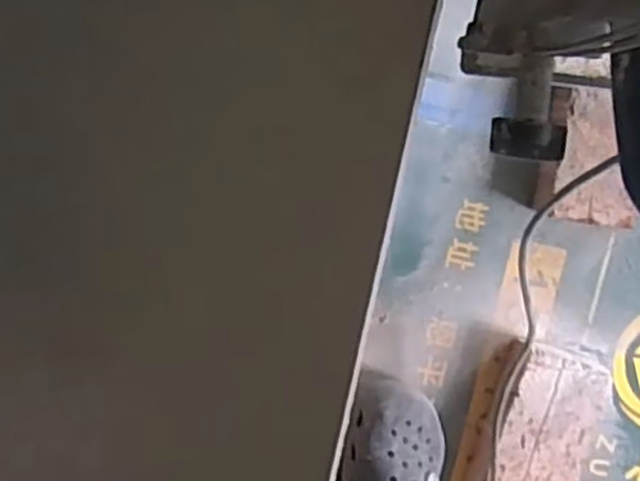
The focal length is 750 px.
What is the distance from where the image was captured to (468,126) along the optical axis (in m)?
0.863

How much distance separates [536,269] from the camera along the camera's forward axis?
3.013 ft

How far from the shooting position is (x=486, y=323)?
922 millimetres

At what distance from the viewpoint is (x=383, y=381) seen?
2.858 ft

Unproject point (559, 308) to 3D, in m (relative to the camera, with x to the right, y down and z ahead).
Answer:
(0.274, 0.070, 0.935)

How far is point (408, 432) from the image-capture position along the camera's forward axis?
2.882 feet

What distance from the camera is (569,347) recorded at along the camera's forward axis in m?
0.942

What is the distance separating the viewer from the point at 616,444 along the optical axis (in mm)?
984

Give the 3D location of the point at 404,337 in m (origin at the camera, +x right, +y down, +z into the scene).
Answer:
(0.092, 0.104, 0.909)

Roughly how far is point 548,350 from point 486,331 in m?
0.074

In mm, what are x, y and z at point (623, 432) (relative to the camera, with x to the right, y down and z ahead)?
(354, 216, 984)

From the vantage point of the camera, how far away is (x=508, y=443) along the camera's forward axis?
91.0 centimetres

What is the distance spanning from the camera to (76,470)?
18.32 inches
